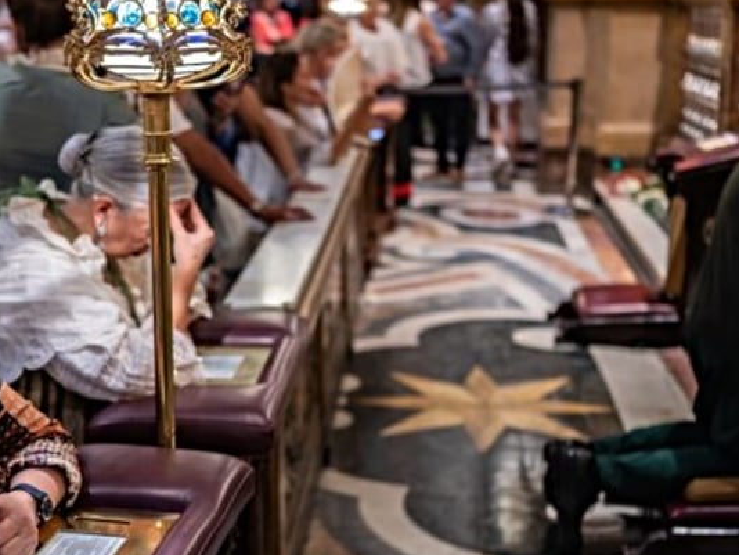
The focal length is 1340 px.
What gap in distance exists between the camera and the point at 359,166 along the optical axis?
6950 millimetres

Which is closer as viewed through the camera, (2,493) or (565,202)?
(2,493)

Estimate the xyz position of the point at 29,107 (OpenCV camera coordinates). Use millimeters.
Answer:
(-933, -467, 3674)

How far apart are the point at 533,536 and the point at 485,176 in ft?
26.9

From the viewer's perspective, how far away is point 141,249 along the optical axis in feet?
10.2

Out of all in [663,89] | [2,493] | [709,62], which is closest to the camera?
[2,493]

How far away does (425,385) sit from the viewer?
19.4 feet

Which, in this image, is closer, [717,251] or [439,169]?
[717,251]

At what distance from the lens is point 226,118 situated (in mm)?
5463

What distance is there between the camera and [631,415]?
5408 mm

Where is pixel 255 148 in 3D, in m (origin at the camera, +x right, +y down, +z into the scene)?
(-0.50, -0.57, 5.90)

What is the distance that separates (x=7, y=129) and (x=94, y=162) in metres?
0.75

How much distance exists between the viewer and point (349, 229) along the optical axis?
252 inches

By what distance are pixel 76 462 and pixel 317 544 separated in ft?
6.66

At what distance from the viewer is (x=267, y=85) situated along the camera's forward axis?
640cm

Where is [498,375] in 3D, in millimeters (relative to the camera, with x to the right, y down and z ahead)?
(585, 445, 6058)

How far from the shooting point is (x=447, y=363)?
627 centimetres

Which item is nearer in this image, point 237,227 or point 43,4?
point 43,4

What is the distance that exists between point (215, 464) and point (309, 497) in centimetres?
206

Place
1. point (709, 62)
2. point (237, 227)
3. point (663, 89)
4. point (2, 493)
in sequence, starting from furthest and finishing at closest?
1. point (663, 89)
2. point (709, 62)
3. point (237, 227)
4. point (2, 493)

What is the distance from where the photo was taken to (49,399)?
2.90 m

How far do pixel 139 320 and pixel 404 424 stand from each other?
7.87ft

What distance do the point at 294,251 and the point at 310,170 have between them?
1.92 meters
